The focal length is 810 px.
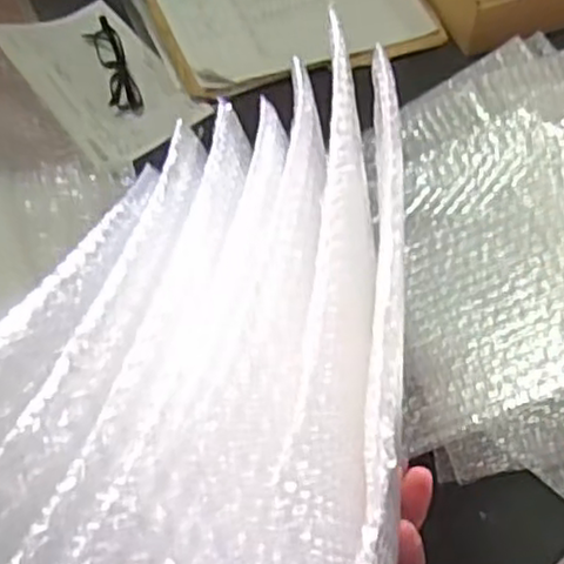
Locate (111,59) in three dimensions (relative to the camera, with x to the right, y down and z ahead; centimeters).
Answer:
(-17.9, -23.5, 88.2)

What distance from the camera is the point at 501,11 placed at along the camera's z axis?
0.857m

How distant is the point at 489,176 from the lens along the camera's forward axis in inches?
28.11

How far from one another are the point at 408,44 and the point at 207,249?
677 mm

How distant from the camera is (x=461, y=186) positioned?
722 millimetres

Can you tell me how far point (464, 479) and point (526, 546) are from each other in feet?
0.231

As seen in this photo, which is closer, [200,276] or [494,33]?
[200,276]

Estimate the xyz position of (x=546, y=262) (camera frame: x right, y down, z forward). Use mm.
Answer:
(218, -16, 651)

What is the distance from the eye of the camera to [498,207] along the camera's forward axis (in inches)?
27.36

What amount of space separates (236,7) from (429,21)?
21.6 cm

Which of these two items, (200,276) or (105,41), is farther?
(105,41)

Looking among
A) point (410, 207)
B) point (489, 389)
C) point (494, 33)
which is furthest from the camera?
point (494, 33)

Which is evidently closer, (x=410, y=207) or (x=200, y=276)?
(x=200, y=276)

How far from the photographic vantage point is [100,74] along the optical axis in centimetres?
87.2

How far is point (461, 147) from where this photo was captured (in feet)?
2.425

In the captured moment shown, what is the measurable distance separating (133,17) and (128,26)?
1.5cm

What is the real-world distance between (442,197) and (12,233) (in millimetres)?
362

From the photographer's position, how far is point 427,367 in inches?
25.89

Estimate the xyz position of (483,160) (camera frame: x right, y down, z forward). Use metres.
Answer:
(0.183, -0.110, 0.724)

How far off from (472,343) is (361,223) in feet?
1.196

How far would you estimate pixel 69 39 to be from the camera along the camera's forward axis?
2.907 ft

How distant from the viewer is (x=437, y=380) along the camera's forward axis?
2.131ft

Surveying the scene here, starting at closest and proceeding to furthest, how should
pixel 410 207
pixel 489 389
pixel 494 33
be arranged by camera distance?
pixel 489 389 → pixel 410 207 → pixel 494 33
